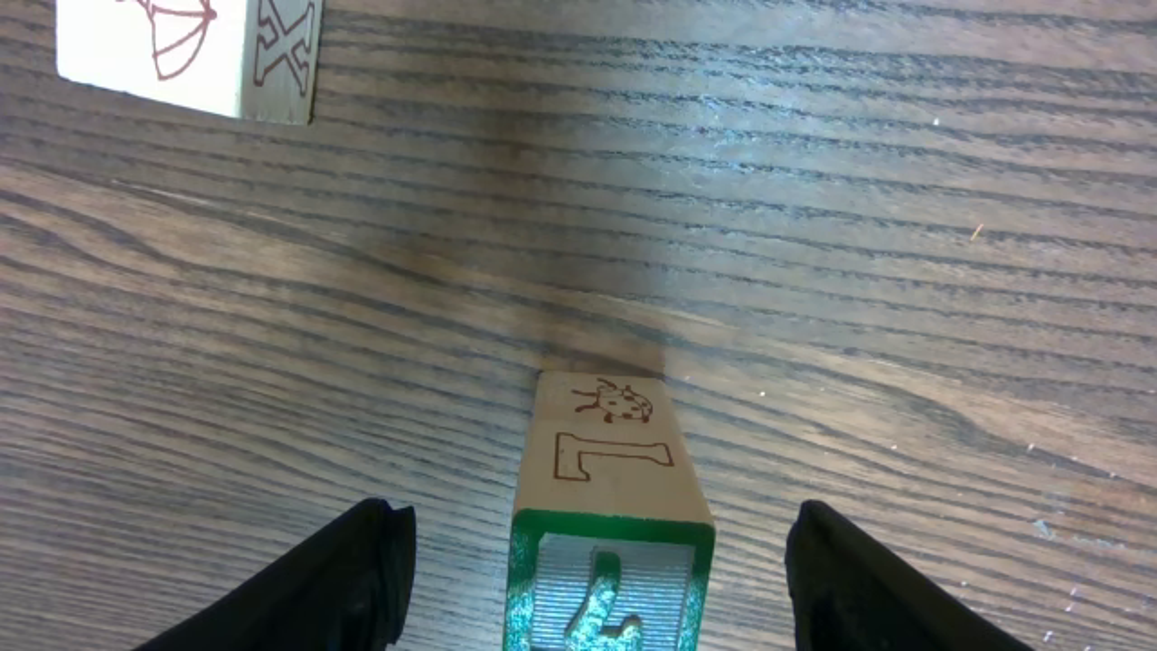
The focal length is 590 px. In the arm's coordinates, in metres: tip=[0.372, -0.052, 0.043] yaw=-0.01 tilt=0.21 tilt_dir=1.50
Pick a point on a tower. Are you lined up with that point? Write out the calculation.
Tower: at (606, 478)
Where the gripper would land: (575, 534)
Error right in the image ≈ 0.005 m
Error up in the image ≈ 0.010 m
Image right, in the arm's axes = (cos(yaw), sin(yaw)) = (cos(-0.01), sin(-0.01)) = (1.000, -0.010)
Image up, in the arm's axes = (-sin(yaw), cos(yaw)) = (0.010, 1.000)
Move = error right × image right + error up × image up = 0.005 × (1.000, -0.010) + 0.010 × (0.010, 1.000) = (0.005, 0.010) m
Goal = tip + move = (0.372, -0.052) + (0.005, 0.010) = (0.377, -0.042) m
Distance to move = √(0.005² + 0.010²) = 0.011 m
Lined up (within 0.02 m)? 0.011 < 0.02, so yes
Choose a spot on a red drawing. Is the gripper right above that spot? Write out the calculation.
Red drawing: at (190, 56)
Where the gripper would land: (575, 534)
Error right in the image ≈ -0.063 m
Error up in the image ≈ 0.074 m
Image right, in the arm's axes = (cos(yaw), sin(yaw)) = (cos(-0.01), sin(-0.01)) = (1.000, -0.010)
Image up, in the arm's axes = (-sin(yaw), cos(yaw)) = (0.010, 1.000)
Move = error right × image right + error up × image up = -0.063 × (1.000, -0.010) + 0.074 × (0.010, 1.000) = (-0.062, 0.075) m
Goal = tip + move = (0.372, -0.052) + (-0.062, 0.075) = (0.310, 0.023) m
Distance to move = √((-0.062)² + 0.075²) = 0.097 m
Lined up (within 0.02 m)? 0.097 ≥ 0.02, so no
